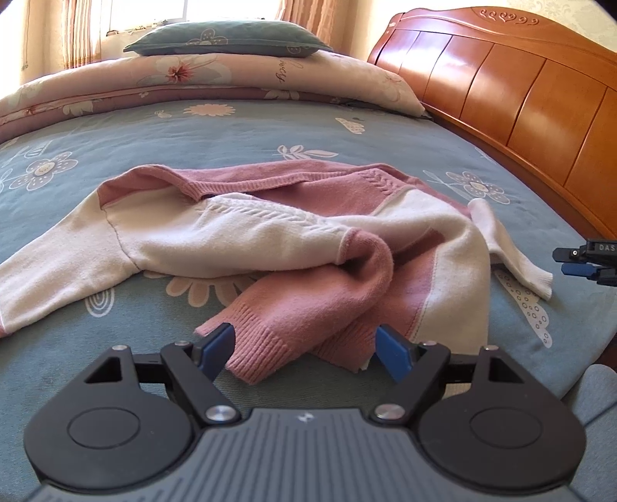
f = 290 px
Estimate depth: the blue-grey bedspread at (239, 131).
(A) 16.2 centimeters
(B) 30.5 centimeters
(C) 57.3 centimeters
(C)
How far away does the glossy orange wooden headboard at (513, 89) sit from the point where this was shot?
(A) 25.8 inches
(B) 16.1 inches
(A)
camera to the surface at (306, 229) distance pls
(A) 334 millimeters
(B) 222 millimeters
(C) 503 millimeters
(B)
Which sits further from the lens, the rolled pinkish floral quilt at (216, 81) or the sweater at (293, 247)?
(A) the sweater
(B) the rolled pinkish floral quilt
(B)
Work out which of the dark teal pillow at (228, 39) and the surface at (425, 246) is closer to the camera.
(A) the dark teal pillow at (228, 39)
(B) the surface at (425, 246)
(B)
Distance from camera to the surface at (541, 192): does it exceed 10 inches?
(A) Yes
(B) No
(A)
